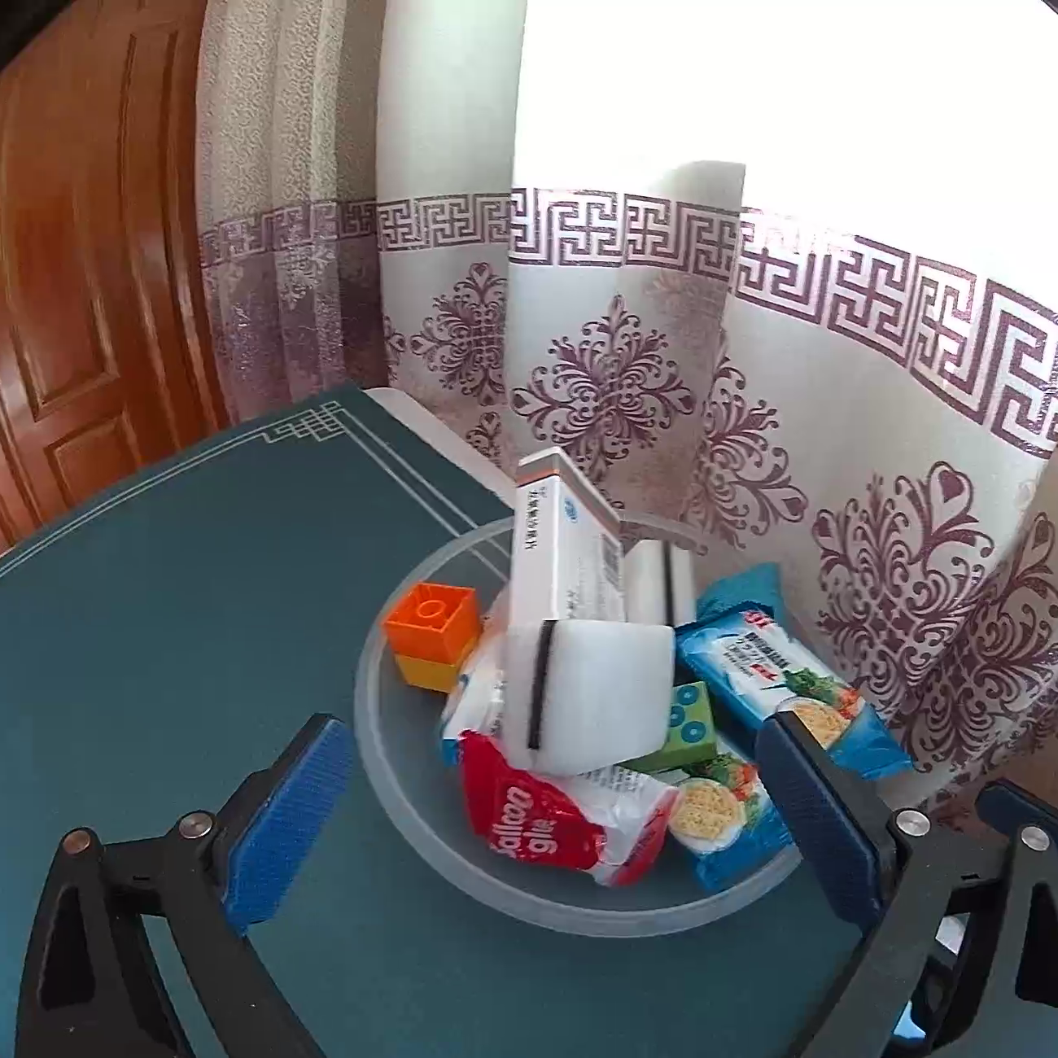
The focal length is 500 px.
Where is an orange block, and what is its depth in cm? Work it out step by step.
Pixel: (432, 623)
Edges: (387, 616), (479, 629)
Apparent size = √((479 - 387)² + (629 - 616)²) = 93 px
Physical size ≈ 4.2 cm
Depth = focal length · physical size / apparent size = 500 · 4.2 / 93 = 22.6 cm
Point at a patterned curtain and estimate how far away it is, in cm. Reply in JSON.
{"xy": [880, 408], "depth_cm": 17.2}
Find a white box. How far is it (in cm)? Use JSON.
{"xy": [566, 554], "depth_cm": 19.5}
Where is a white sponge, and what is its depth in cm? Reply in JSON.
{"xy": [595, 692], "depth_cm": 13.9}
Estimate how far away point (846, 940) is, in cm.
14.9
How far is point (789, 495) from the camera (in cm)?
24.2
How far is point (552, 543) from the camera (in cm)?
19.1
